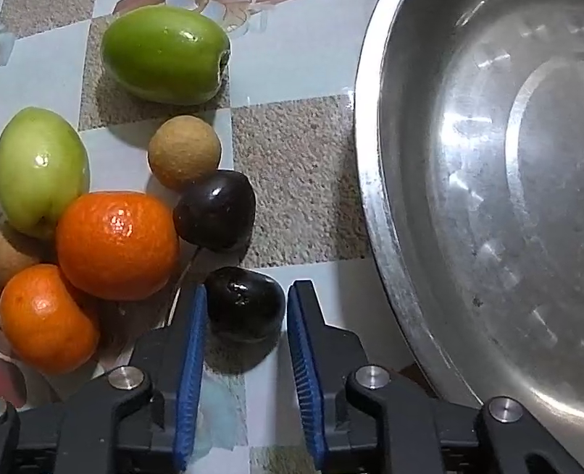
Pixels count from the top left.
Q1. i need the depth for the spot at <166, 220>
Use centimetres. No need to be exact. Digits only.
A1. 13

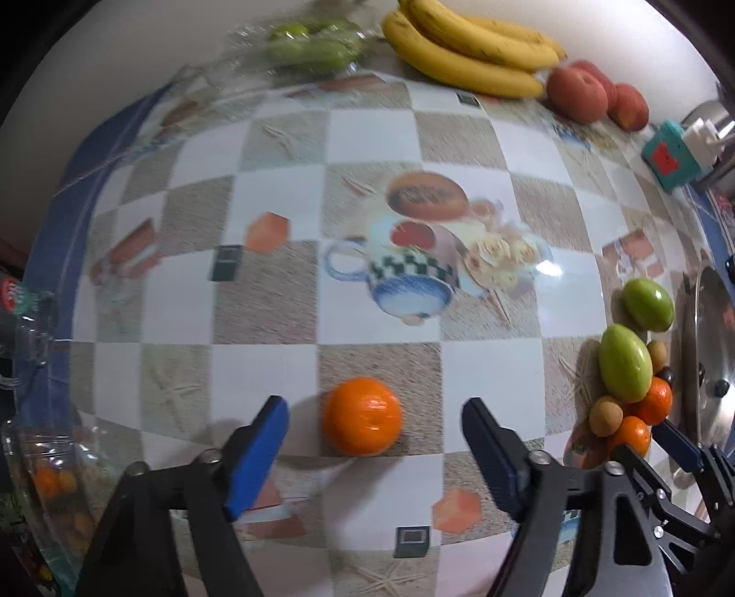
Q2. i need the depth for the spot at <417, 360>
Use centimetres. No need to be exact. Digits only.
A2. 15

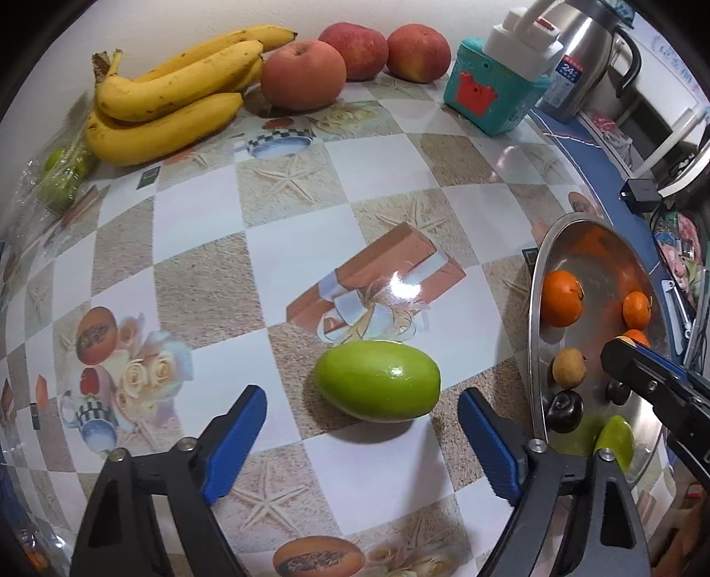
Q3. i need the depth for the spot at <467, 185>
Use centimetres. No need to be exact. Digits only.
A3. 18

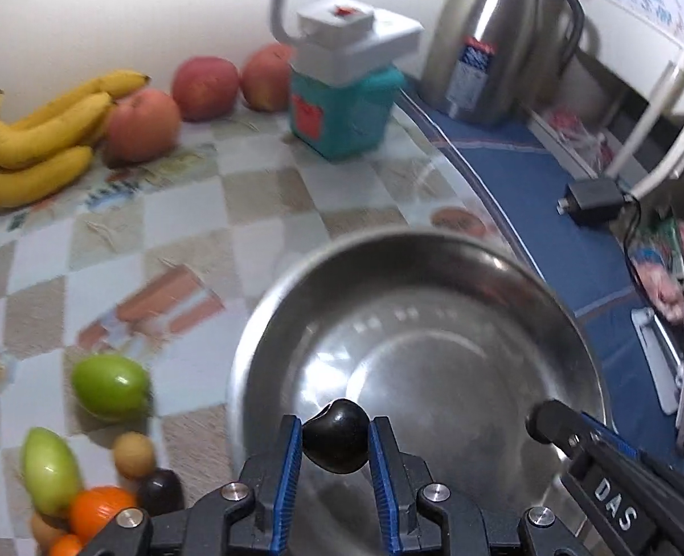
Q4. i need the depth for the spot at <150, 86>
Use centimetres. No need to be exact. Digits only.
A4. 33

